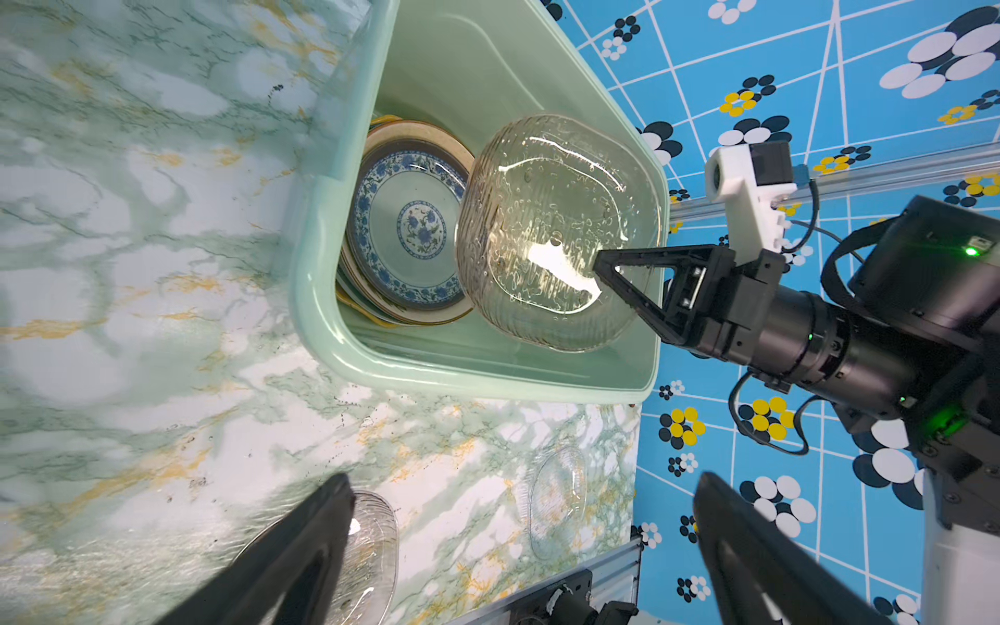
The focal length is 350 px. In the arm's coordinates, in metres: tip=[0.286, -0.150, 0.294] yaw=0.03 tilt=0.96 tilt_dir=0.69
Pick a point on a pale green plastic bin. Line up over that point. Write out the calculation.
Pale green plastic bin: pixel (324, 335)
Spot straight below the gripper: (252, 375)
Offset right in the picture ≈ -0.017 m (measured in the arm's xy plane; from this camera angle, the point appears right of the landing spot)
Offset up in the picture ≈ 0.038 m
Picture right, in the arm's axes = (cos(yaw), sin(yaw)) = (cos(0.03), sin(0.03)) = (1.000, 0.030)
Picture up, in the arm's axes = (-sin(yaw), cos(yaw)) = (-0.030, 1.000)
Move = offset right × picture right + offset up × picture up = -0.017 × (1.000, 0.030) + 0.038 × (-0.030, 1.000) = (-0.018, 0.037) m
New position = tip + move = (0.286, -0.150) + (-0.018, 0.037) = (0.268, -0.113) m
Length of the move = √((-0.018)² + 0.037²) = 0.041 m
Lined up before moving (within 0.02 m)? 0.041 ≥ 0.02, so no
